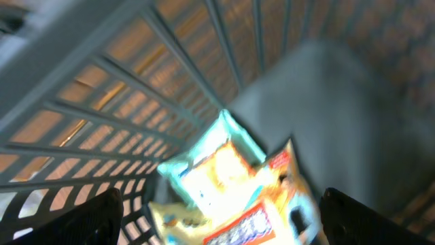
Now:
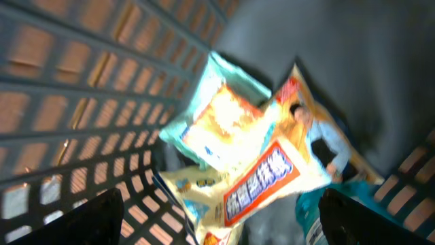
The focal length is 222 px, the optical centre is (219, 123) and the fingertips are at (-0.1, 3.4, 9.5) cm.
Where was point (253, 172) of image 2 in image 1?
[236, 224]
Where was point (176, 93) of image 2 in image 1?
[179, 133]
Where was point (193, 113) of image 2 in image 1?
[194, 157]
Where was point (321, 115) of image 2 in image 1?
[303, 189]
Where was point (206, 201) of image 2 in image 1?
[187, 240]
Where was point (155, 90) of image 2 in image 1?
[164, 127]
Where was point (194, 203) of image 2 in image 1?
[176, 240]
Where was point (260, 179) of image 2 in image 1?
[242, 232]
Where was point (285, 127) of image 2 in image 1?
[272, 192]
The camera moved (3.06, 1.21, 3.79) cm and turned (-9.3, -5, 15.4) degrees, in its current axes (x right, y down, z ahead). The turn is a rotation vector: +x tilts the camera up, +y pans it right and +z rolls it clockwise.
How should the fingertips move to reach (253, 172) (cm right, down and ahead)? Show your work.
Same point in image 1: (236, 224)
Lens distortion: small
Corrected for the turn = (236, 224) rotated by (9.3, 5, -15.4) degrees = (275, 175)
Parallax in x = 275 − 253 = 22 px
Pixels from centre = 275 − 219 = 56 px
Depth = (focal length × move right − pixels from centre × move ahead) / parallax = (222 × 3.06 − 56 × 3.79) / 22 = (679.32 − 212.24) / 22 = 467.08 / 22 = 21.2 cm
Right of the camera = (x − centre x) × depth / focal length = (253 − 219) × 21.2 / 222 = 3.2 cm
Down from the camera = (y − centre y) × depth / focal length = (172 − 123) × 21.2 / 222 = 4.7 cm
From the fingertips = (right, down, depth) − fingertips = (3.2, 4.7, 21.2) − (-0.1, 3.4, 9.5) = (3.3, 1.3, 11.7) cm
Is that point where the fingertips would close? no
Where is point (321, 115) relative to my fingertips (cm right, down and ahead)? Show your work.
Same point in image 1: (303, 189)
Lens distortion: small
Corrected for the turn = (303, 189) rotated by (9.3, 5, -15.4) degrees = (333, 126)
Parallax in x = 333 − 321 = 12 px
Pixels from centre = 333 − 219 = 114 px
Depth = (focal length × move right − pixels from centre × move ahead) / parallax = (222 × 3.06 − 114 × 3.79) / 12 = (679.32 − 432.06) / 12 = 247.26 / 12 = 20.6 cm
Right of the camera = (x − centre x) × depth / focal length = (321 − 219) × 20.6 / 222 = 9.5 cm
Down from the camera = (y − centre y) × depth / focal length = (115 − 123) × 20.6 / 222 = -0.7 cm
From the fingertips = (right, down, depth) − fingertips = (9.5, -0.7, 20.6) − (-0.1, 3.4, 9.5) = (9.6, -4.1, 11.1) cm
Is that point where the fingertips would close? no
